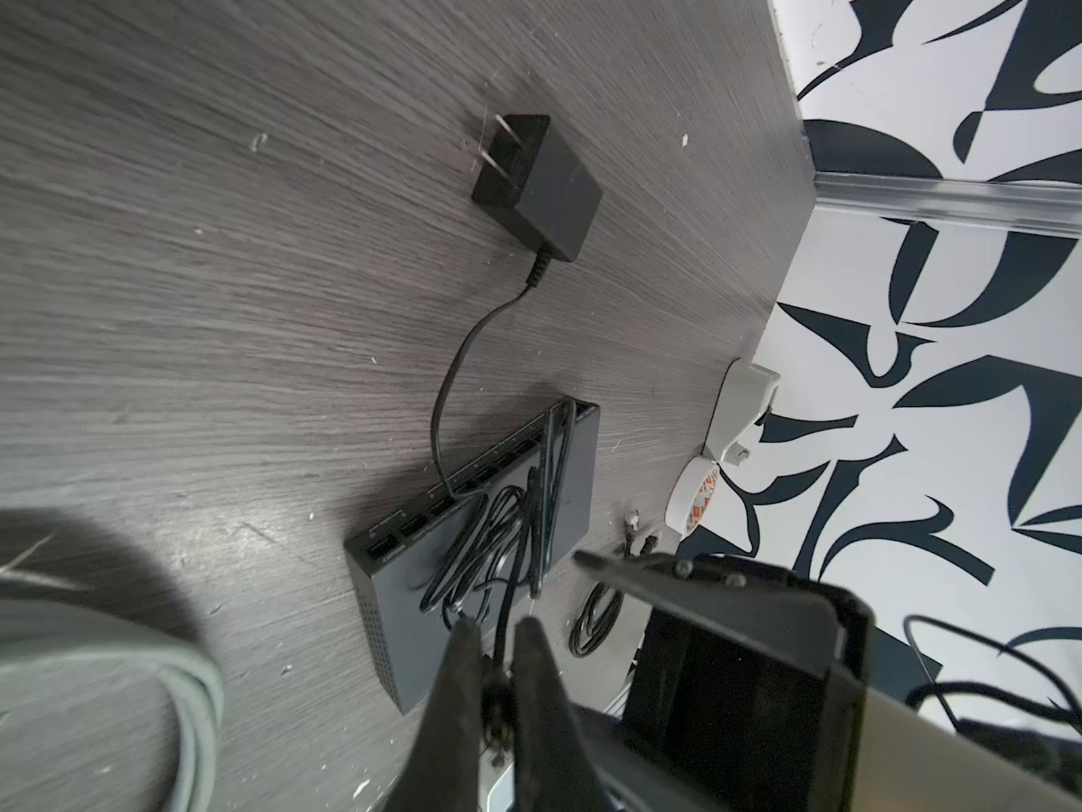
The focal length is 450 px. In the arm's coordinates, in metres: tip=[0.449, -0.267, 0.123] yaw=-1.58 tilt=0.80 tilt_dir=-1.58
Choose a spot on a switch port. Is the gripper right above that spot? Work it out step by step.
Switch port: pixel (460, 484)
Where the gripper would land: (273, 446)
Gap right in the image ≈ 0.077 m
Gap up in the image ≈ -0.052 m
Image right, in the arm's axes = (cos(yaw), sin(yaw)) = (cos(-1.58), sin(-1.58)) = (-0.009, -1.000)
Image up, in the arm's axes = (-sin(yaw), cos(yaw)) = (1.000, -0.009)
Move = gap right × image right + gap up × image up = 0.077 × (-0.009, -1.000) + (-0.052) × (1.000, -0.009) = (-0.053, -0.077) m
Goal = tip + move = (0.449, -0.267) + (-0.053, -0.077) = (0.396, -0.344) m
Distance to move = √((-0.053)² + (-0.077)²) = 0.093 m
Lined up (within 0.02 m)? 0.093 ≥ 0.02, so no
